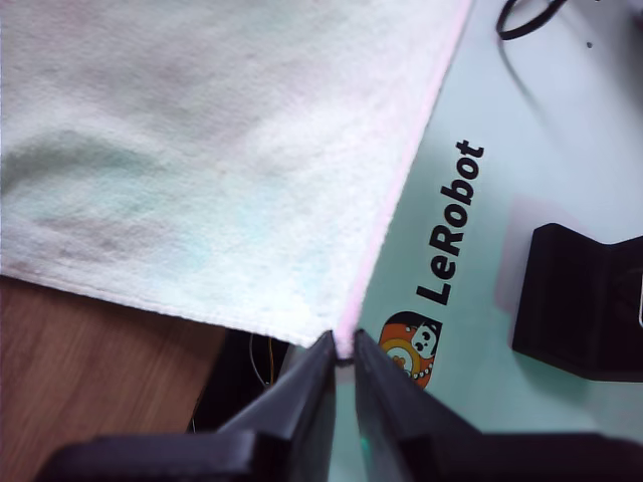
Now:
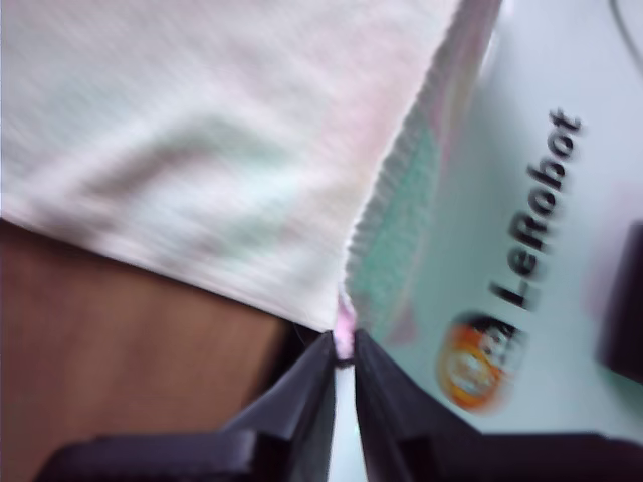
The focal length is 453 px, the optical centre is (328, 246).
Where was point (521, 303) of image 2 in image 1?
[446, 303]
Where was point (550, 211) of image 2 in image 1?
[463, 223]
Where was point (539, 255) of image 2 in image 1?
[457, 261]
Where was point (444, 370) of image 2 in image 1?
hidden
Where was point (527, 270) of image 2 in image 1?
[449, 274]
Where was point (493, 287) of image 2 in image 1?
[421, 290]
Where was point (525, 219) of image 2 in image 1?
[444, 232]
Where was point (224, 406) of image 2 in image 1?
[185, 413]
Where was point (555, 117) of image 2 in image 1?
[461, 146]
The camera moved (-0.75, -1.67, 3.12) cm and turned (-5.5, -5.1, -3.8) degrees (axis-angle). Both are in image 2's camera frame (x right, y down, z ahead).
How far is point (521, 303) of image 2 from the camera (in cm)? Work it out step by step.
In image 1: (446, 303)
Lens distortion: small
Corrected for the turn = (446, 303) rotated by (5.5, 5.1, 3.8) degrees = (486, 269)
Shift in x = 486 − 521 = -35 px
Pixels from centre = 486 − 328 = 158 px
Depth = (focal length × move right − pixels from centre × move ahead) ÷ shift = (453 × (-0.75) − 158 × 3.12) ÷ (-35) = (-339.75 − 492.96) ÷ (-35) = -832.71 ÷ (-35) = 23.8 cm
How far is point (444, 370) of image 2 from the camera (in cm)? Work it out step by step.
In image 1: hidden, so can't triangulate
Depth ≈ 23.1 cm
